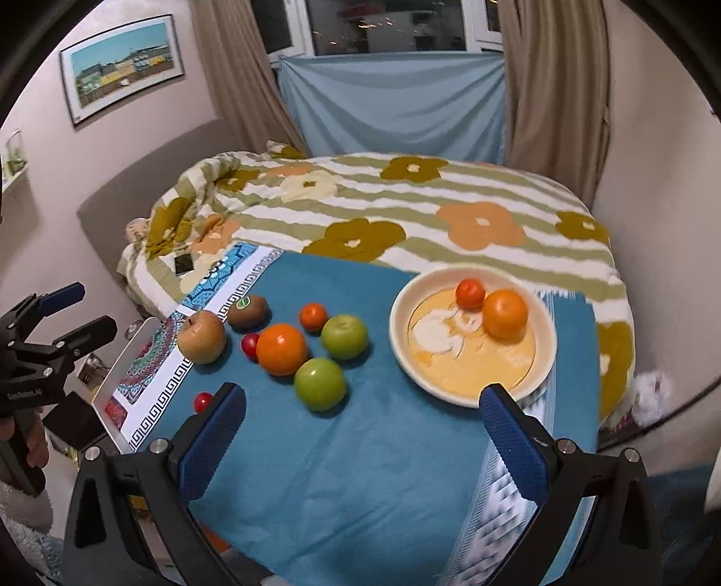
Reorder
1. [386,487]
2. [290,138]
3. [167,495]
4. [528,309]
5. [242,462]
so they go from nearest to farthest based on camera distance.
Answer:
[167,495], [386,487], [242,462], [528,309], [290,138]

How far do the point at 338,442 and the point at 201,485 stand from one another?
0.702 ft

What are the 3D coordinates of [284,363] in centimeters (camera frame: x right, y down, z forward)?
(-8.4, 6.0, 29.0)

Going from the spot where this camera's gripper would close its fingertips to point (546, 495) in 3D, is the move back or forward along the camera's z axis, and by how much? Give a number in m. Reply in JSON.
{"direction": "back", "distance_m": 0.078}

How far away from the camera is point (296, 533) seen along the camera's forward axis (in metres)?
0.196

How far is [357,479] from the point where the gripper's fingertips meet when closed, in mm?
163

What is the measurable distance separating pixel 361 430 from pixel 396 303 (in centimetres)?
15.0

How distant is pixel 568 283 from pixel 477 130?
3.546 ft

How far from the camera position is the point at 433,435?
0.251 m

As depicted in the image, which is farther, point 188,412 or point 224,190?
point 224,190

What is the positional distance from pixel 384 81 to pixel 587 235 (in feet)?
4.087

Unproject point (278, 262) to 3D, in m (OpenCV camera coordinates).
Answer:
(-0.147, -0.083, 0.473)

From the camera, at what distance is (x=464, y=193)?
891 mm

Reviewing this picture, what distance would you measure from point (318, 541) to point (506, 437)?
22.4cm

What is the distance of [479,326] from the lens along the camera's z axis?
322 mm

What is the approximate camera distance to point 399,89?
3.708 ft

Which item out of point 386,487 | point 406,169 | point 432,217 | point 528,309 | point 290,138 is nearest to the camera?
point 386,487

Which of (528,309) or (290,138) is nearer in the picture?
(528,309)

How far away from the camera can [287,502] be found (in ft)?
0.716

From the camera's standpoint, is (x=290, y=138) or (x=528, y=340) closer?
(x=528, y=340)

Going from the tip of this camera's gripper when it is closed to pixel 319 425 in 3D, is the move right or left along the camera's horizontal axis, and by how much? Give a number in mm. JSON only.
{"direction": "left", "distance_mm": 45}

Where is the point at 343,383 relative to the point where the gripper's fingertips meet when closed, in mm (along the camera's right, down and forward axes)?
(-19, 39, 142)

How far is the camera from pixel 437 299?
0.356 meters

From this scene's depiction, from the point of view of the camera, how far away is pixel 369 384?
29.9cm

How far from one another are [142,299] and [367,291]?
948 mm

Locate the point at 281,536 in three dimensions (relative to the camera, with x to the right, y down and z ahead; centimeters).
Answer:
(-7.8, 22.2, 19.3)

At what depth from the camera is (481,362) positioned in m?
0.290
